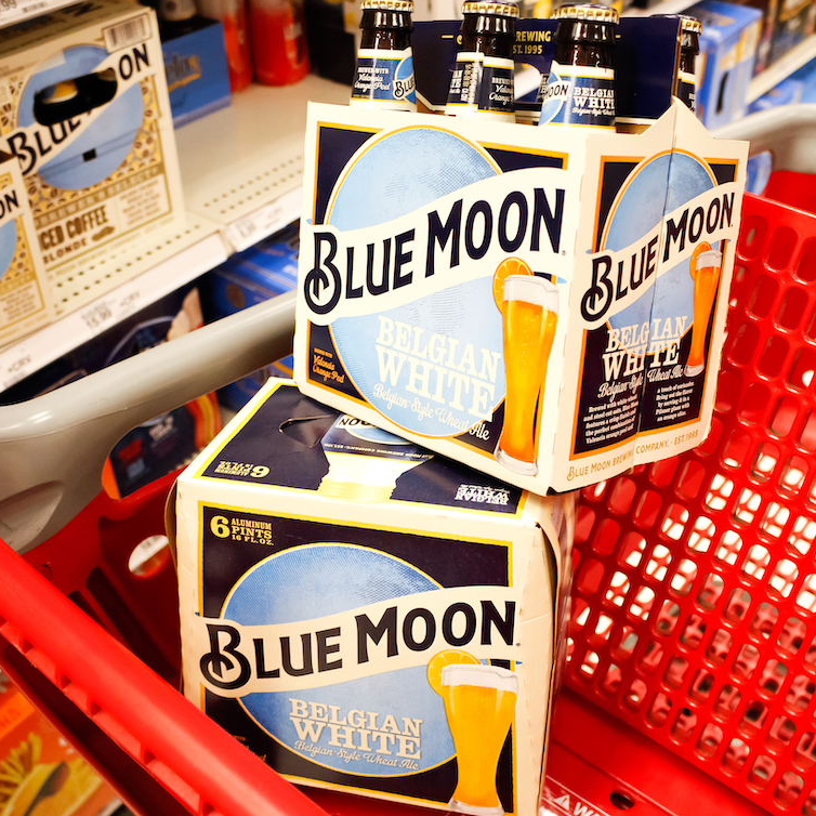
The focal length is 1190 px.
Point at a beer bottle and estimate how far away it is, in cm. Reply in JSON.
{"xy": [582, 68], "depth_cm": 61.2}
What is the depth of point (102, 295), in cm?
105.3
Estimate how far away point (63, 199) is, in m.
1.027
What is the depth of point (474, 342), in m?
0.641
